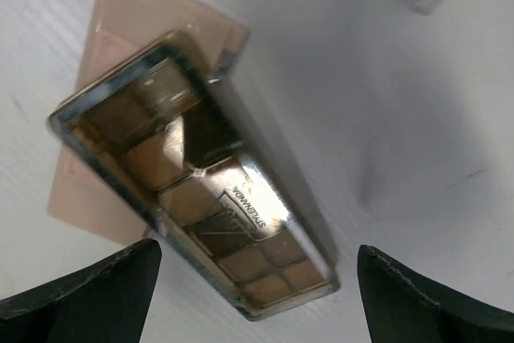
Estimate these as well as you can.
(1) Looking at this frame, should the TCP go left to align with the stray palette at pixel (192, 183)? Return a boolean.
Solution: true
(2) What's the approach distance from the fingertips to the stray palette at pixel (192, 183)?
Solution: 0.014 m
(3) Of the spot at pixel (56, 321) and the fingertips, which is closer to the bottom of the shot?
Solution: the spot at pixel (56, 321)
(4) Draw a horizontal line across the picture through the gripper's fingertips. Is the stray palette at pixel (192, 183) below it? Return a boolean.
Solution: false
